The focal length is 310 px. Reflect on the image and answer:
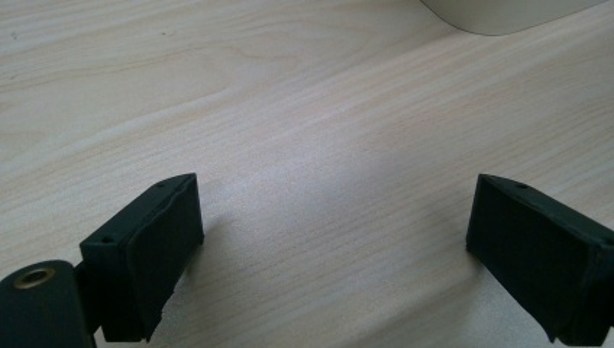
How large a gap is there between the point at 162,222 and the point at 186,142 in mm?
55

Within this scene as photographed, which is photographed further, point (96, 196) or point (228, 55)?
point (228, 55)

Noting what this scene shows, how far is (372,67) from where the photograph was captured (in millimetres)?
135

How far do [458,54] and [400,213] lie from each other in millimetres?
83

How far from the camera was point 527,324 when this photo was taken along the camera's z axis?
9.0 cm

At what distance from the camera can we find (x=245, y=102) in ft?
0.415

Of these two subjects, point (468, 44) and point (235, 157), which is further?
point (468, 44)

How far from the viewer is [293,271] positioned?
0.096 metres

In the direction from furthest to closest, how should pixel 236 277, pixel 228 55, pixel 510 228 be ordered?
pixel 228 55 → pixel 236 277 → pixel 510 228

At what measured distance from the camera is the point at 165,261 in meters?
0.070

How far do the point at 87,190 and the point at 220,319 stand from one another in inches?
2.60

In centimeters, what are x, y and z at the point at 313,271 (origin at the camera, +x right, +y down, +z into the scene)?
(0.3, 3.0, 9.6)

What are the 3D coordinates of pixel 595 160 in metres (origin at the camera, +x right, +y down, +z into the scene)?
(0.106, -0.005, 0.114)

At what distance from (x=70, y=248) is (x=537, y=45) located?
0.667 feet

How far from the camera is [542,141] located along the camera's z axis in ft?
0.387

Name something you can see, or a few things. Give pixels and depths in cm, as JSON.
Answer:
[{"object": "bin", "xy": [507, 15], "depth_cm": 15.1}, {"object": "table", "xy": [304, 115], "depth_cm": 12.3}]

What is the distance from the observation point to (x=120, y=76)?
0.133 m

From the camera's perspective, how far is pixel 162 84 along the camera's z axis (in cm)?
13.1
